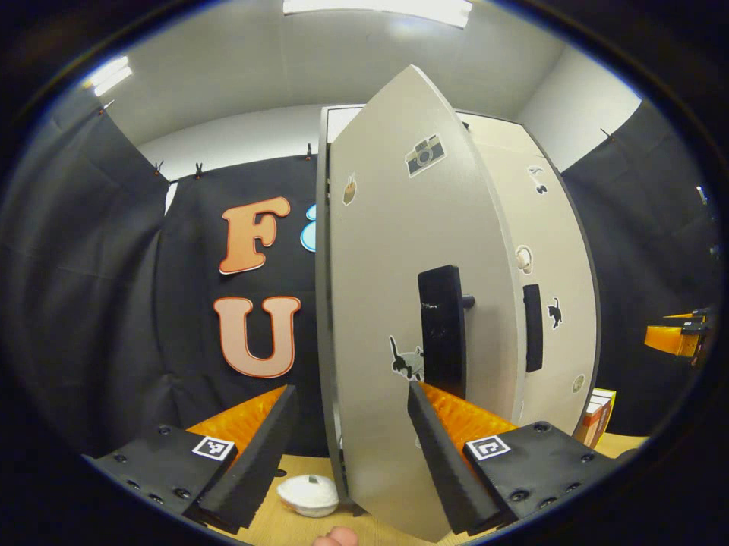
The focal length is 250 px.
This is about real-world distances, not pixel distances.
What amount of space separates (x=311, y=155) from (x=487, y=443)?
1144 mm

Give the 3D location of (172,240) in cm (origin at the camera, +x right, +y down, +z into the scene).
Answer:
(-76.0, -15.5, 74.0)

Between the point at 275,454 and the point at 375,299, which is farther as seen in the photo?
the point at 375,299

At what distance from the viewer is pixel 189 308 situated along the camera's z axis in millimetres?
730

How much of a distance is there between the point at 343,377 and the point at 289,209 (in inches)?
29.85

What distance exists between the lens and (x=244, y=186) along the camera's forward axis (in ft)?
2.947

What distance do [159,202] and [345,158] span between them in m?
0.923

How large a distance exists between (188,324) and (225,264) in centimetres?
30.1

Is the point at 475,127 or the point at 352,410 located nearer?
the point at 352,410

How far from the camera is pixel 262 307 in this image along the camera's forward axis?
0.761 m

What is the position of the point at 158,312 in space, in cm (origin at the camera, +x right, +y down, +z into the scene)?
(-73.4, 15.9, 62.6)

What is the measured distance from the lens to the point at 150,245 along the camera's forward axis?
25.58 inches

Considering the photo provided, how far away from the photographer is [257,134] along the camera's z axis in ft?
3.398

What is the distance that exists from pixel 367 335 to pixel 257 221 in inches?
30.28

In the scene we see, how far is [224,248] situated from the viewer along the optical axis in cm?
80.4

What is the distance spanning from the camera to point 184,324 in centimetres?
70.2

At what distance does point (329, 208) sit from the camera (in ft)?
1.249

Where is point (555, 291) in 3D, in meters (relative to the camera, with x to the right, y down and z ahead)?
(0.348, 0.036, 0.340)

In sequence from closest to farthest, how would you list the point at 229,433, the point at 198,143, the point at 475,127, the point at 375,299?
the point at 229,433, the point at 375,299, the point at 475,127, the point at 198,143

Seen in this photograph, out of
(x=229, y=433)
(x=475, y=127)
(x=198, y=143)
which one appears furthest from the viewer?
(x=198, y=143)

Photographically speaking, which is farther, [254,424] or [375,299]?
[375,299]

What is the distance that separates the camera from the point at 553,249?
1.174 feet

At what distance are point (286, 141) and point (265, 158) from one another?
156 mm
